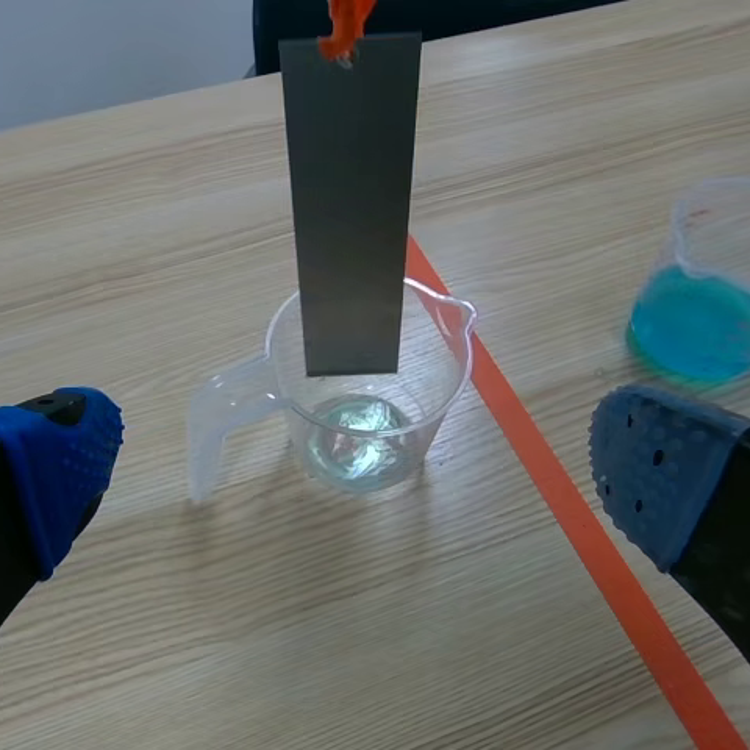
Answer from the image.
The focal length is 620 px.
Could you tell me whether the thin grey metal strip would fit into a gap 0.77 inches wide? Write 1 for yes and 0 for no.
0

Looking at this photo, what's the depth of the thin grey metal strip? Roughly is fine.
7 inches

